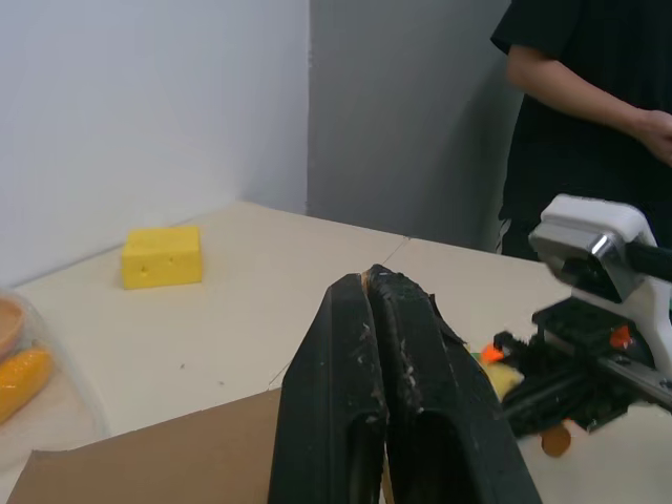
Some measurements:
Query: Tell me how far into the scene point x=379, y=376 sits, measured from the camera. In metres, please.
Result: ~0.060 m
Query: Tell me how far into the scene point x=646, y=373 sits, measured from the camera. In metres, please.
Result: ~0.183 m
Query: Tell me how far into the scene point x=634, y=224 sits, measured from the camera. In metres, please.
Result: ~0.170 m
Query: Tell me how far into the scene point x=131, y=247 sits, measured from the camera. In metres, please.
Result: ~0.543 m
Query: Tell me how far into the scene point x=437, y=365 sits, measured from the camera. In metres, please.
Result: ~0.061 m
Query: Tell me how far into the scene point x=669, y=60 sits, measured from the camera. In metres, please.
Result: ~0.762 m
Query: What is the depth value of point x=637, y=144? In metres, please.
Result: ~0.809 m
